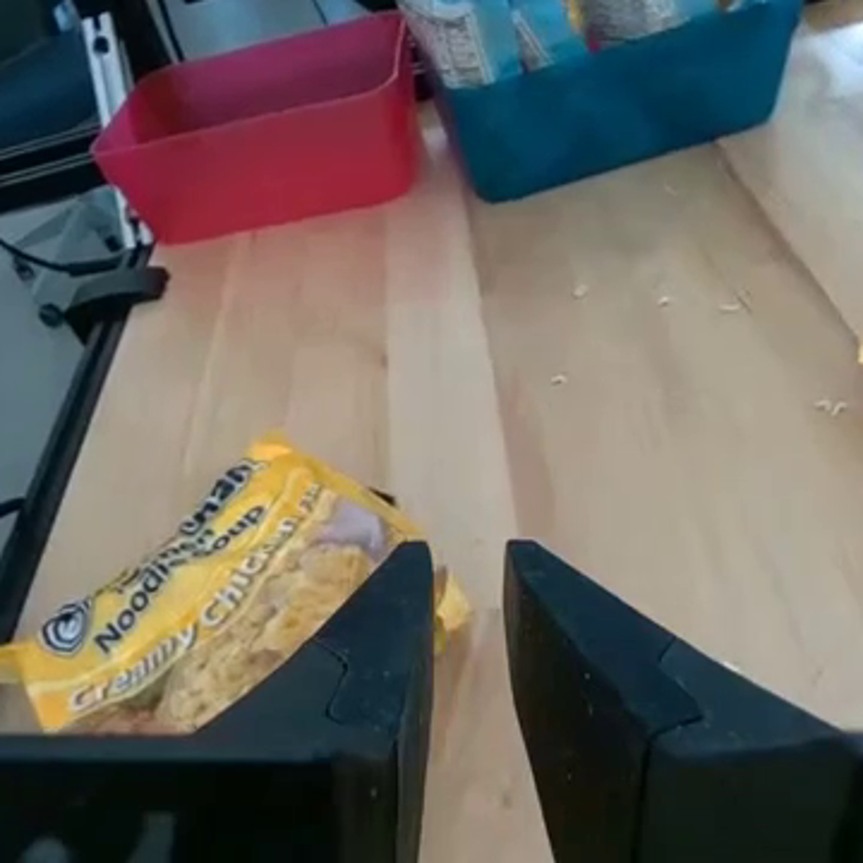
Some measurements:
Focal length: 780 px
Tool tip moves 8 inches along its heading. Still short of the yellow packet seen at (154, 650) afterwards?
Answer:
No.
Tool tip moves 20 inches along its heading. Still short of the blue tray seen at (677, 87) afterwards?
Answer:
No.
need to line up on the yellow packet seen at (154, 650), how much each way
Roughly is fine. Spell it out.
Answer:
Left by three inches; down by three inches.
